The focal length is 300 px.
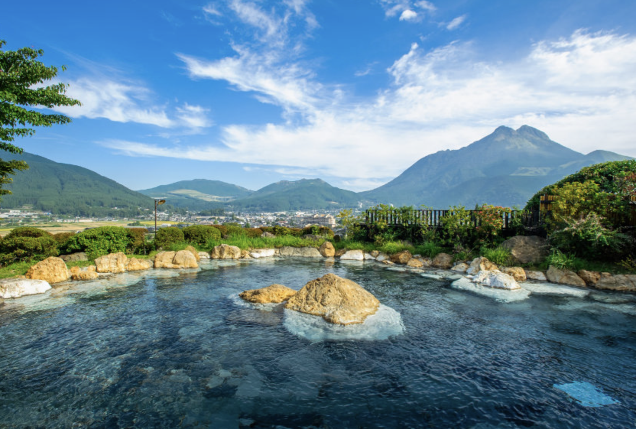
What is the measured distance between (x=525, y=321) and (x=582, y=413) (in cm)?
387

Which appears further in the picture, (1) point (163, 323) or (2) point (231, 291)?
(2) point (231, 291)

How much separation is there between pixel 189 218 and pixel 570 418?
80.9m

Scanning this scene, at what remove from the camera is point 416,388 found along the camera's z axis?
15.7ft

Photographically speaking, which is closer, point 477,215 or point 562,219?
point 562,219

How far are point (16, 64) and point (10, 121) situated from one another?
5.98 ft

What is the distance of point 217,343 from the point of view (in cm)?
639

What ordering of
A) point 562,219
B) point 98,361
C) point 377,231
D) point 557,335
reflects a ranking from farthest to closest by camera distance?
point 377,231
point 562,219
point 557,335
point 98,361

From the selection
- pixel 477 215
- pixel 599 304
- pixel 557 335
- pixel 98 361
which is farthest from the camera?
pixel 477 215

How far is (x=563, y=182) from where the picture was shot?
15492mm

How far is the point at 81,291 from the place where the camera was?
1027 cm

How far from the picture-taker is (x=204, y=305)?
9.04m

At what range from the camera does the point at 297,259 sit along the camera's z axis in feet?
61.9

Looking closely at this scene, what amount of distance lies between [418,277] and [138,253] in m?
15.0

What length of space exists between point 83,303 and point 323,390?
27.1ft

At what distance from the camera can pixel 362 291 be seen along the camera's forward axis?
8844 mm

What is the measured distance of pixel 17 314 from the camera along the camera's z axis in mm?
7922

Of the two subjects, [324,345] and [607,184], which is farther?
[607,184]

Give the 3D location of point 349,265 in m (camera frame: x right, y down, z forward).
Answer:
(1.70, 2.73, 16.20)

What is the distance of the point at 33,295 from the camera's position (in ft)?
32.1

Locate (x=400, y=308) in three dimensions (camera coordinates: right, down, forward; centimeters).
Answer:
(241, 273, 888)

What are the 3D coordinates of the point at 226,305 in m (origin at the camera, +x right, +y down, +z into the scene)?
(-2.70, 2.70, 9.03)

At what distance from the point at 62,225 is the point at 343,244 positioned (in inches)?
1564
